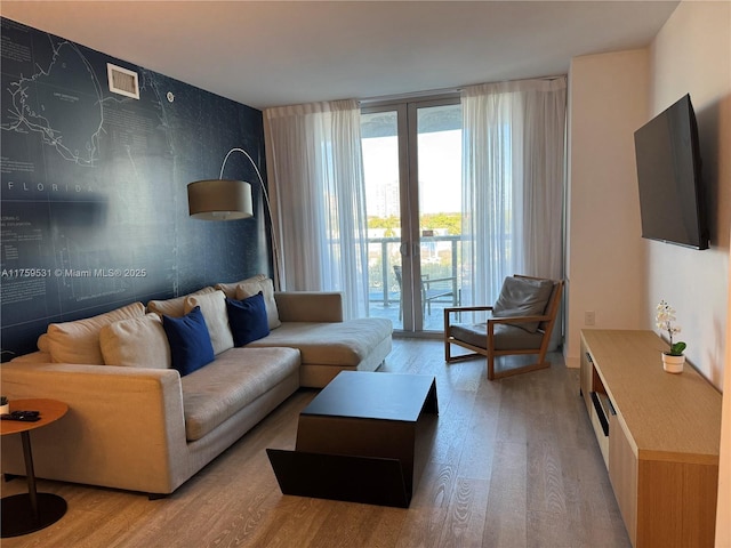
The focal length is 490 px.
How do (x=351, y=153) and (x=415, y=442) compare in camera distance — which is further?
(x=351, y=153)

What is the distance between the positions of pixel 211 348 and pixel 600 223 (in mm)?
3246

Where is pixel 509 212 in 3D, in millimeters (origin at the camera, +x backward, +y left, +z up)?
(-4773, -1417, 599)

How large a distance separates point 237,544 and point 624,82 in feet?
13.6

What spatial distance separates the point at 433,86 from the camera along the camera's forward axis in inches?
183

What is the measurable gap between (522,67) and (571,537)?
3620 millimetres

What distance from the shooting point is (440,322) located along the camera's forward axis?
5.36 meters

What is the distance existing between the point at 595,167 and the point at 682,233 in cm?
162

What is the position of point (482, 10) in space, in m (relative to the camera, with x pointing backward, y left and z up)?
(-2.96, -0.71, 1.60)

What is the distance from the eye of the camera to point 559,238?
182 inches

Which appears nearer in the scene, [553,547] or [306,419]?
[553,547]

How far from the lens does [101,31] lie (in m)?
3.03

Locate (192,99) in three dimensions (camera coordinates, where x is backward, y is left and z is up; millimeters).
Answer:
(-4297, 1527, 1537)

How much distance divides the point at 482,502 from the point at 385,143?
12.6 feet

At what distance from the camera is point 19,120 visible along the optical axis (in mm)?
2828

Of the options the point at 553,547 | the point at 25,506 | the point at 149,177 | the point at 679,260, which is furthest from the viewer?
the point at 149,177

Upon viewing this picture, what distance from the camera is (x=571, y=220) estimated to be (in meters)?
4.13

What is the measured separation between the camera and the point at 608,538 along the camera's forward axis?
201cm

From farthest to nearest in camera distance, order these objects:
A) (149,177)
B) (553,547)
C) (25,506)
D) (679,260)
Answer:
(149,177)
(679,260)
(25,506)
(553,547)

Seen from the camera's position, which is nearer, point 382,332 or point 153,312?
point 153,312

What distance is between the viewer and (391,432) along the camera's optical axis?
94.9 inches

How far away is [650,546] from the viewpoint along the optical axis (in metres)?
1.75

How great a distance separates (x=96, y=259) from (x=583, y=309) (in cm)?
381
